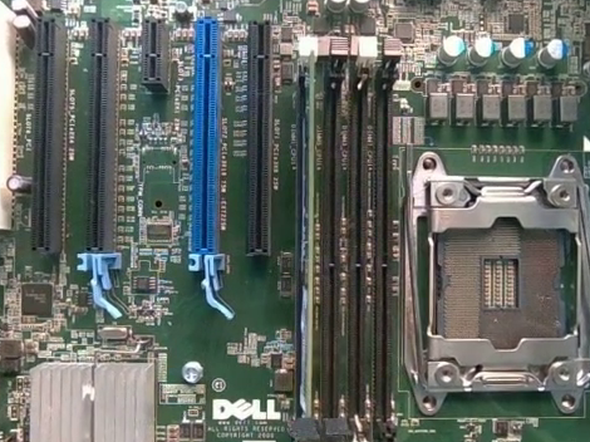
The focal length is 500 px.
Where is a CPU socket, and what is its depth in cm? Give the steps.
Pixel: (497, 281)
Edges: (504, 178), (506, 391)
Size in the image = sqrt((506 - 504)^2 + (391 - 178)^2) = 213 px
Physical size: about 8.4 cm
Distance from the camera = focal length * physical size / size in the image = 500 * 8.4 / 213 = 19.7 cm
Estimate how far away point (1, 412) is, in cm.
19.2
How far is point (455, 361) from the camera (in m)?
0.193
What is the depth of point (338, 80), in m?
0.191
